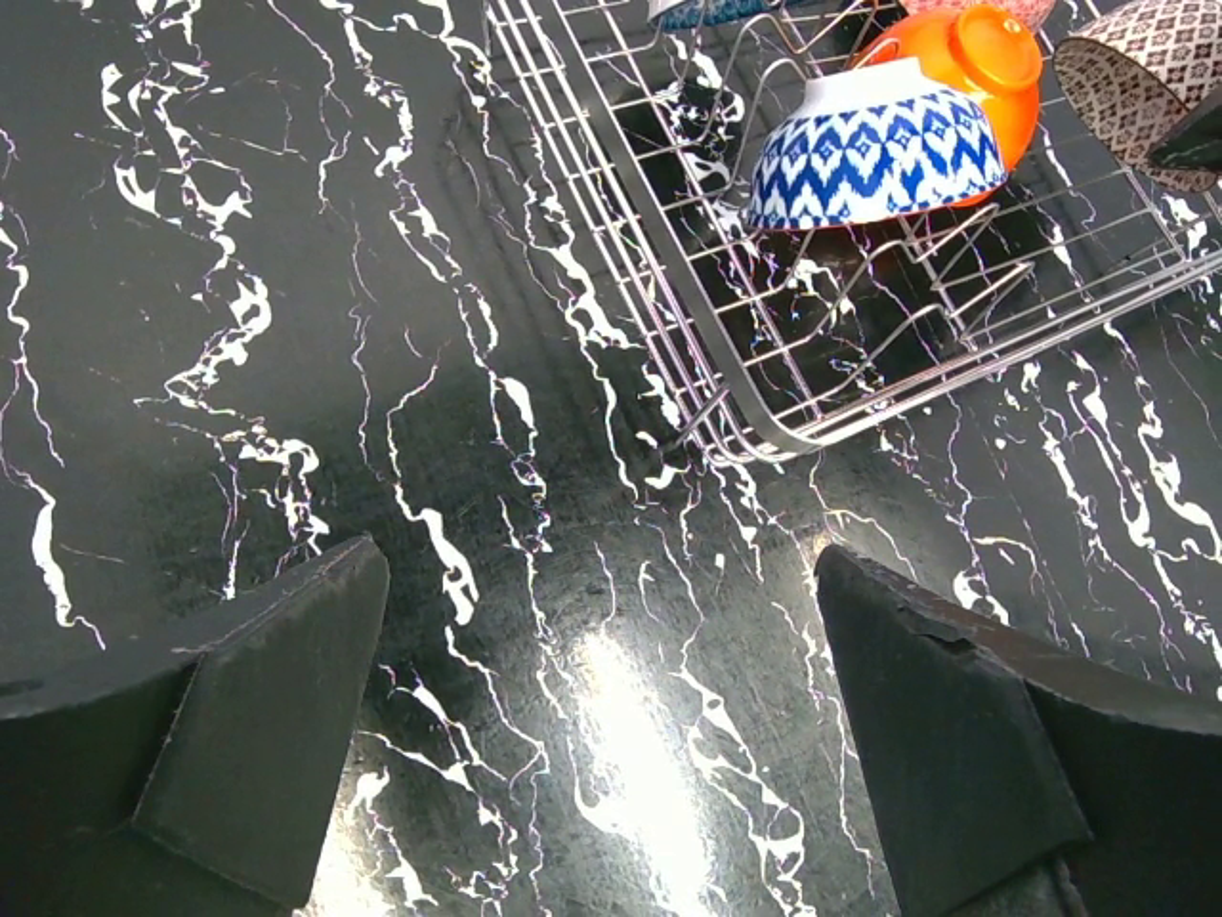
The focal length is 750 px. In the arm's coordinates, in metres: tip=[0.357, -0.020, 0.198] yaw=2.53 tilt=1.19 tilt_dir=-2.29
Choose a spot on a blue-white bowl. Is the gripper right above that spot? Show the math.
Blue-white bowl: at (884, 142)
Going straight down, the gripper lands at: (501, 638)
Gap right in the image ≈ 0.130 m
Gap up in the image ≈ 0.189 m
Image right, in the arm's axes = (cos(yaw), sin(yaw)) = (cos(2.53), sin(2.53)) = (-0.819, 0.574)
Image up, in the arm's axes = (-sin(yaw), cos(yaw)) = (-0.574, -0.819)
Move = gap right × image right + gap up × image up = 0.130 × (-0.819, 0.574) + 0.189 × (-0.574, -0.819) = (-0.215, -0.080) m
New position = tip + move = (0.357, -0.020) + (-0.215, -0.080) = (0.142, -0.100) m
Length of the move = √((-0.215)² + (-0.080)²) = 0.229 m
Lined up (within 0.02 m)? 0.229 ≥ 0.02, so no
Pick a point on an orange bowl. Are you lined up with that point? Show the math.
Orange bowl: at (978, 48)
Going straight down, the gripper lands at: (501, 638)
Gap right in the image ≈ 0.214 m
Gap up in the image ≈ 0.289 m
Image right, in the arm's axes = (cos(yaw), sin(yaw)) = (cos(2.53), sin(2.53)) = (-0.819, 0.574)
Image up, in the arm's axes = (-sin(yaw), cos(yaw)) = (-0.574, -0.819)
Move = gap right × image right + gap up × image up = 0.214 × (-0.819, 0.574) + 0.289 × (-0.574, -0.819) = (-0.341, -0.114) m
New position = tip + move = (0.357, -0.020) + (-0.341, -0.114) = (0.016, -0.134) m
Length of the move = √((-0.341)² + (-0.114)²) = 0.360 m
Lined up (within 0.02 m)? 0.360 ≥ 0.02, so no
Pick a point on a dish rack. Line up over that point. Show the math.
Dish rack: at (791, 342)
Going straight down, the gripper lands at: (501, 638)
Gap right in the image ≈ 0.146 m
Gap up in the image ≈ 0.159 m
Image right, in the arm's axes = (cos(yaw), sin(yaw)) = (cos(2.53), sin(2.53)) = (-0.819, 0.574)
Image up, in the arm's axes = (-sin(yaw), cos(yaw)) = (-0.574, -0.819)
Move = gap right × image right + gap up × image up = 0.146 × (-0.819, 0.574) + 0.159 × (-0.574, -0.819) = (-0.211, -0.046) m
New position = tip + move = (0.357, -0.020) + (-0.211, -0.046) = (0.146, -0.066) m
Length of the move = √((-0.211)² + (-0.046)²) = 0.216 m
Lined up before the move (within 0.02 m)? 0.216 ≥ 0.02, so no
